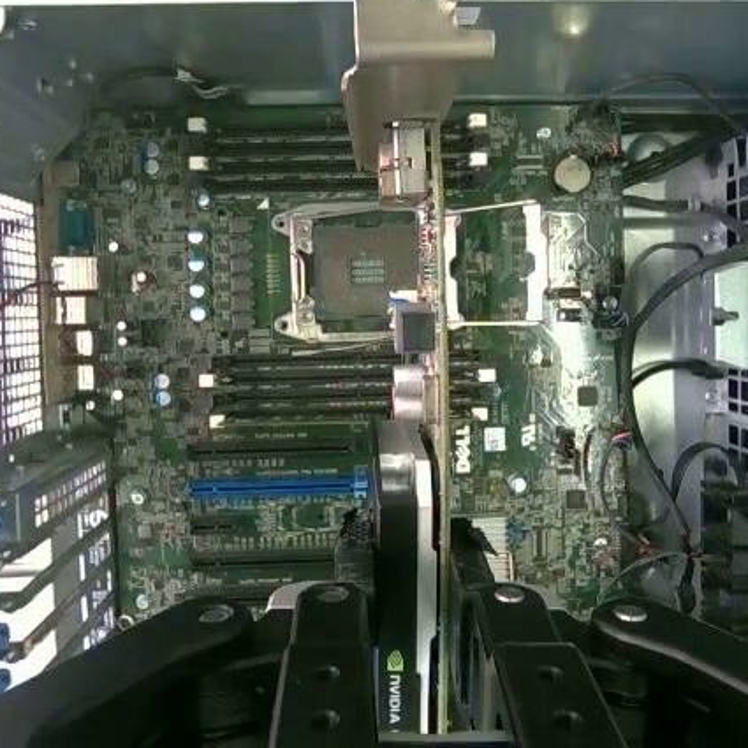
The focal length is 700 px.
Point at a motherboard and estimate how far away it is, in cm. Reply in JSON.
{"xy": [238, 356], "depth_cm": 37.6}
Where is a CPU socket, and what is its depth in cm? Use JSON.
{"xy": [352, 250], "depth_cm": 37.9}
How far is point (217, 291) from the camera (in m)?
0.378
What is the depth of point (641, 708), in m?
0.094
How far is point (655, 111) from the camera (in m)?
0.394
